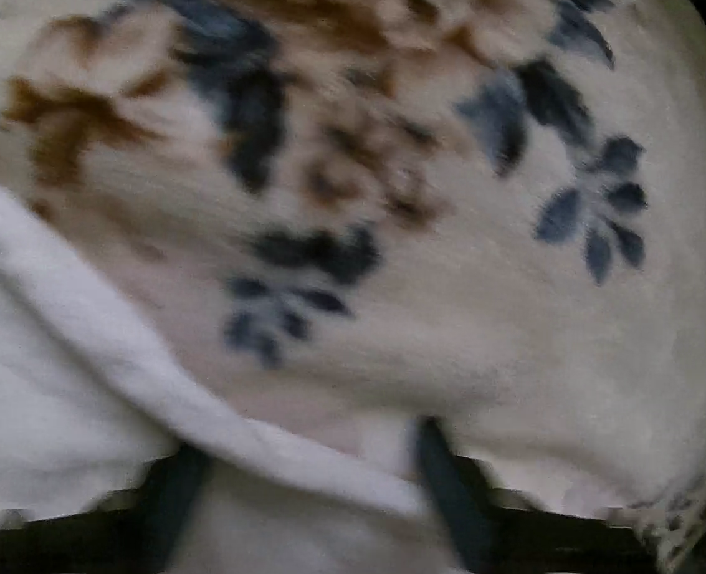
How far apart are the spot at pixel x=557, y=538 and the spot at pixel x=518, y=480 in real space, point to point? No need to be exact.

approx. 6cm

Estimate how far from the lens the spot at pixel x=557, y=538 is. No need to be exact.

approx. 6cm

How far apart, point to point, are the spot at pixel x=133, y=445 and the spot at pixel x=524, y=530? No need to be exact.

approx. 9cm

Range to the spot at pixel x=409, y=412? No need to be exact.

approx. 10cm

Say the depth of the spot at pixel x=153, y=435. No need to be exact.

approx. 8cm

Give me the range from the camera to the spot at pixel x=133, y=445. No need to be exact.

approx. 8cm

